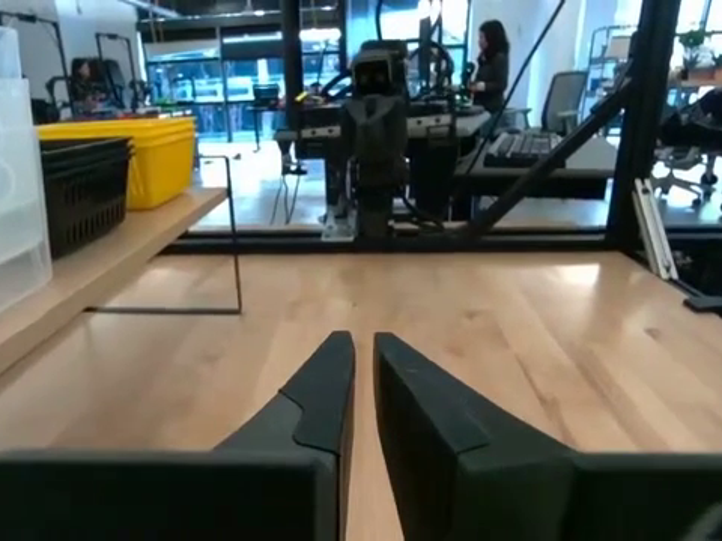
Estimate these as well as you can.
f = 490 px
### How far forward until the jaws are level with the black basket at 87,163? Round it.
23 cm

### how far sideways is the black basket at 87,163 from the tool tip
Round it.
16 cm to the left

